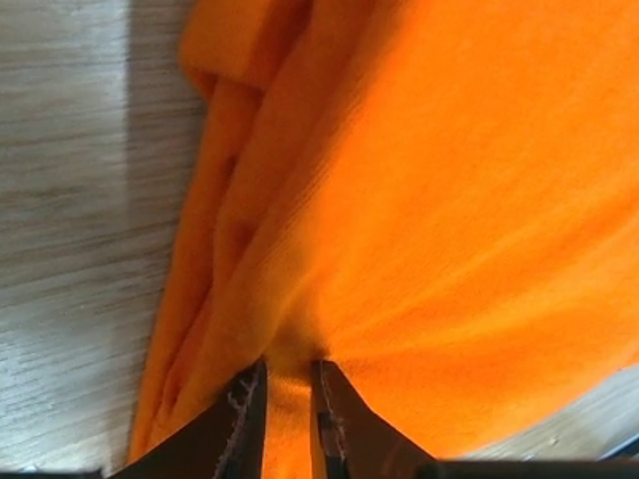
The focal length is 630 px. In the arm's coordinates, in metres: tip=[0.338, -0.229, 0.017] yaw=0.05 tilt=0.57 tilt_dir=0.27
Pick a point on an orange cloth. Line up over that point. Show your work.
Orange cloth: pixel (503, 131)
Spot straight below the gripper: (286, 363)
Offset right in the image ≈ 0.059 m
Offset up in the image ≈ 0.045 m
Image right, in the arm's axes = (cos(yaw), sin(yaw)) = (cos(0.05), sin(0.05)) = (0.999, 0.050)
Image up, in the arm's axes = (-sin(yaw), cos(yaw)) = (-0.050, 0.999)
Move = offset right * image right + offset up * image up = 0.059 * (0.999, 0.050) + 0.045 * (-0.050, 0.999) = (0.057, 0.048) m
Target = tip + move = (0.338, -0.229) + (0.057, 0.048) = (0.395, -0.181) m
Length of the move = sqrt(0.057^2 + 0.048^2) = 0.075 m
Lined up before the move (within 0.02 m)? 0.075 >= 0.02, so no
